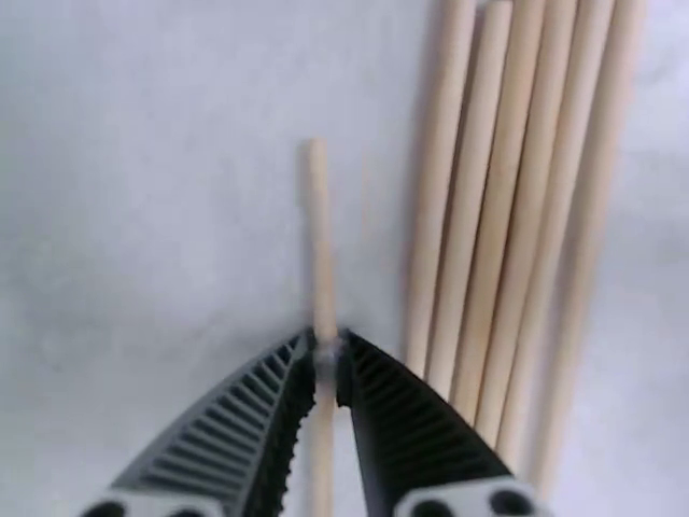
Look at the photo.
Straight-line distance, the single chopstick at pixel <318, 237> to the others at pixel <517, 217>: 0.05m.
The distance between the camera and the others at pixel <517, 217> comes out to 0.12m.
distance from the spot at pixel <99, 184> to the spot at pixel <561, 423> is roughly 0.14m
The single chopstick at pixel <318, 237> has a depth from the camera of 0.13m.
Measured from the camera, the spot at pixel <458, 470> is 0.09m away.
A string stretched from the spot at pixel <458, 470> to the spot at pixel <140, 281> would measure 0.09m.
